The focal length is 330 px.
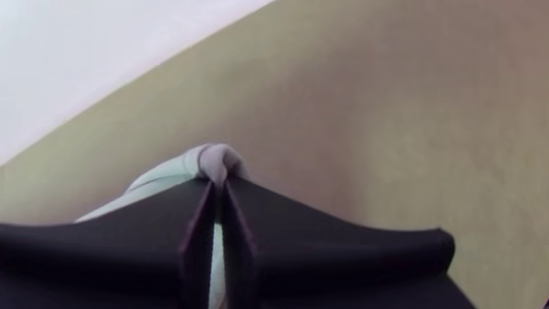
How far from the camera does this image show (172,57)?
214mm

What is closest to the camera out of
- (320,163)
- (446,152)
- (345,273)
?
(345,273)

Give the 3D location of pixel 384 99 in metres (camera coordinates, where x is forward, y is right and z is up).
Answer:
(0.152, 0.053, 0.024)

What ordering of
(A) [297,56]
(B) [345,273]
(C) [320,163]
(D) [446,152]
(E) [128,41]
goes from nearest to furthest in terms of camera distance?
(B) [345,273]
(D) [446,152]
(C) [320,163]
(A) [297,56]
(E) [128,41]

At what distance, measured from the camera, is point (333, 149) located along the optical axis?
15.6 centimetres

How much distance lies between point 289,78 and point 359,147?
0.06 meters

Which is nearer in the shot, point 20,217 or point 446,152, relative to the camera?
point 446,152

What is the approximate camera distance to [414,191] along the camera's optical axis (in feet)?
0.45

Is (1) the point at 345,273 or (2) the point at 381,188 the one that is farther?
(2) the point at 381,188

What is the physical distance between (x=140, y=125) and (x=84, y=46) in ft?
0.25

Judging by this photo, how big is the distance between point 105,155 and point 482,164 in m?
0.23

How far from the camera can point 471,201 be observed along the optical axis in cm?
12.5

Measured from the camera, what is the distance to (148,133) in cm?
20.1

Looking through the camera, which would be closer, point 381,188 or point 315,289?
point 315,289

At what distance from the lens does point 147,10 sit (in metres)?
0.20

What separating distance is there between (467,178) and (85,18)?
242 mm

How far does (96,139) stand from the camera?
220 millimetres

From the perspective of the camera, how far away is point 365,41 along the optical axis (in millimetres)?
164

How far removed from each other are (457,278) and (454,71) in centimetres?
9.4

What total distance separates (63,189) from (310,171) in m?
0.19

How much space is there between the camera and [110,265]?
1.44 inches

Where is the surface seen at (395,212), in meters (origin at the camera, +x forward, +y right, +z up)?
(0.137, 0.053, -0.027)

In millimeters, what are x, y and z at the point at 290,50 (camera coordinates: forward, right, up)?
(180, 10, 57)
